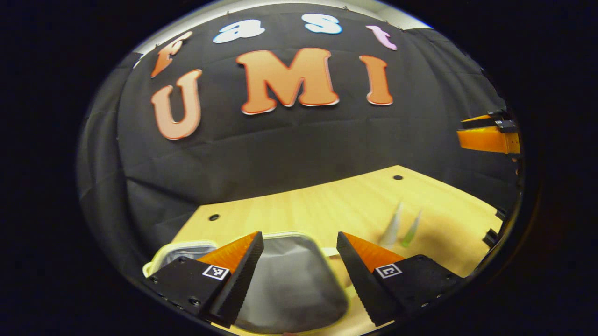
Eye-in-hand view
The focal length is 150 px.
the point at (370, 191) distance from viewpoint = 52.4 cm.
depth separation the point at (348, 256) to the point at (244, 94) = 34.9 cm.
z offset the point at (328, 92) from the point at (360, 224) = 10.6 cm.
